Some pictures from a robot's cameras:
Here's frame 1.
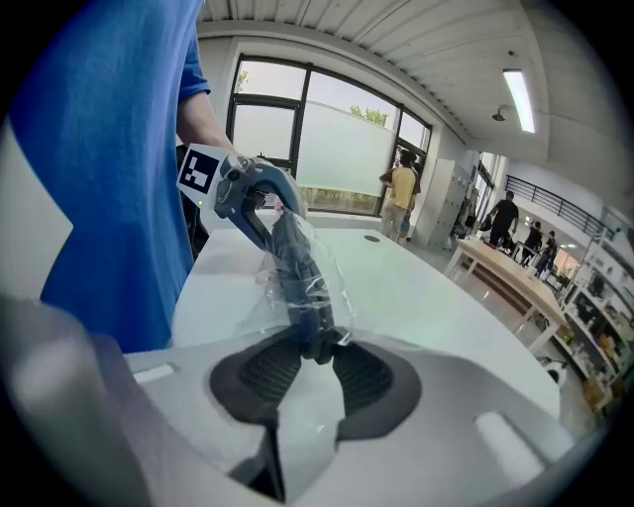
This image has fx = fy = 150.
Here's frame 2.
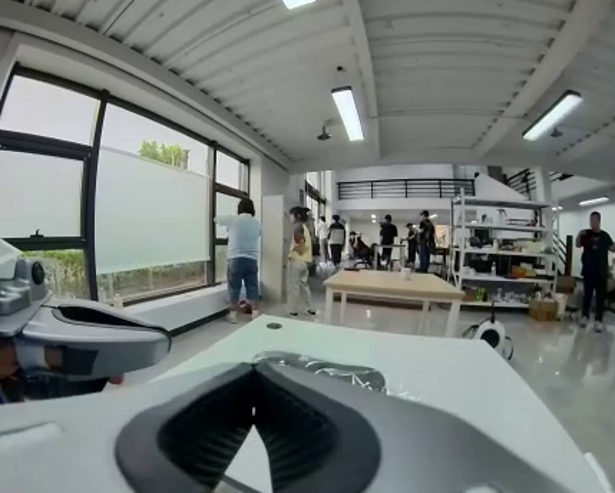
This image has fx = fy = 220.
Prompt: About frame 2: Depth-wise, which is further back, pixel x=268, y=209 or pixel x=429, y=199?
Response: Pixel x=429, y=199

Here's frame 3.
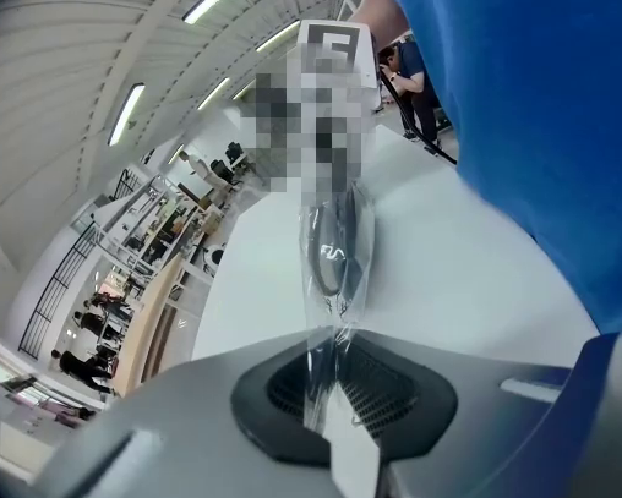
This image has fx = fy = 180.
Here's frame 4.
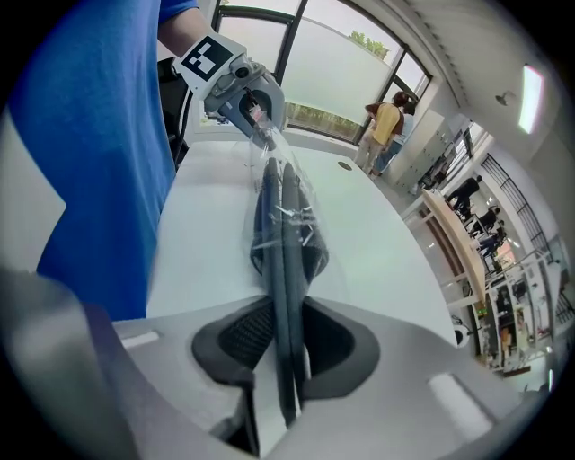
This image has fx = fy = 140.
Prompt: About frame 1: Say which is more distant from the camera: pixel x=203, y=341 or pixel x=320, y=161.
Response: Pixel x=320, y=161

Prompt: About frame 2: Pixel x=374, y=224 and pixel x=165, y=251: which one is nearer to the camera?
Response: Pixel x=165, y=251

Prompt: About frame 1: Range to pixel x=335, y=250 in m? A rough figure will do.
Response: 0.4m

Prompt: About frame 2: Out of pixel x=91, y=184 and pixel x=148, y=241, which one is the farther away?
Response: Pixel x=148, y=241

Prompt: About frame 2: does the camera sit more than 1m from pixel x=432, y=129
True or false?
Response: True

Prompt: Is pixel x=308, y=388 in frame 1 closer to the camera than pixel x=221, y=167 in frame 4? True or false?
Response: True

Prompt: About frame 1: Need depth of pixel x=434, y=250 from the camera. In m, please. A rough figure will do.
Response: 2.9m

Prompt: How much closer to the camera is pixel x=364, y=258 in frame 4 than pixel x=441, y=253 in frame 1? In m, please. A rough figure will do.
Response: 2.5m

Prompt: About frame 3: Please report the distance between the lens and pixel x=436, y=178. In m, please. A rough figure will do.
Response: 0.2m

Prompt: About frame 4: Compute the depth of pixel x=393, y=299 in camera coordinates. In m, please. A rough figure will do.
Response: 0.2m

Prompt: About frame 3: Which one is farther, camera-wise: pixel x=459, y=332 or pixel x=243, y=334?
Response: Pixel x=243, y=334

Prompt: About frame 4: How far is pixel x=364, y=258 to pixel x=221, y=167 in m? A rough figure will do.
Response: 0.4m

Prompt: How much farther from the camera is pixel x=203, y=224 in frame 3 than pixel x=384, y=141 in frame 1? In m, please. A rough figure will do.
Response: 1.8m

